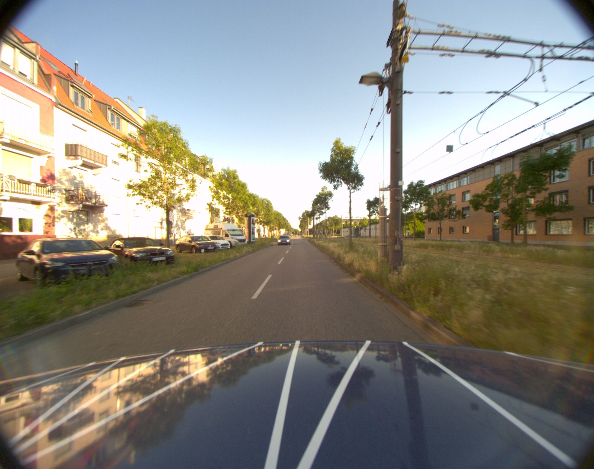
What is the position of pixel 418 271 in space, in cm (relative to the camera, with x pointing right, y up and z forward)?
(386, -111, 672)

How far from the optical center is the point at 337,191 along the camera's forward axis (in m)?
15.2

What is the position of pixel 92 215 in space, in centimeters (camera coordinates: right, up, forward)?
(-1720, 178, 1744)

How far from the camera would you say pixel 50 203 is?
13863 mm

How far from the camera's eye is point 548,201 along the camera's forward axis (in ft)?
79.0

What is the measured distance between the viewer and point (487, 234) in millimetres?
36531

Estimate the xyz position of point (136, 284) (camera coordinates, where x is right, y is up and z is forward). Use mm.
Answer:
(-4934, -1442, 6372)

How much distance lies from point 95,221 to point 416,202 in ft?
106

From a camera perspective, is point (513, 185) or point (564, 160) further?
point (513, 185)

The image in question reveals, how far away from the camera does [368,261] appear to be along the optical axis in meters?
8.87

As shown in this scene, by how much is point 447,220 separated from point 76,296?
1849 inches

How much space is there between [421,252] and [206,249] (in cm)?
1712

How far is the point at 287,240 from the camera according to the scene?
101ft

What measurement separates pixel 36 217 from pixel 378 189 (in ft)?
69.0

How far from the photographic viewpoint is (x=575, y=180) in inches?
976

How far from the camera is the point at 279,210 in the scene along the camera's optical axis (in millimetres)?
71142

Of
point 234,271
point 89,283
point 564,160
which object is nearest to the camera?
point 89,283

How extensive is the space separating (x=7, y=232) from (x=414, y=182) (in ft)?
116

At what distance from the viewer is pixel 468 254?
14.6 m

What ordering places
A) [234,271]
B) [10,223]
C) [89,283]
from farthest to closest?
[10,223] > [234,271] > [89,283]

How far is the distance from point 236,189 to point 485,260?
85.5ft

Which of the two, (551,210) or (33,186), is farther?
(551,210)

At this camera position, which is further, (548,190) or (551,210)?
(548,190)
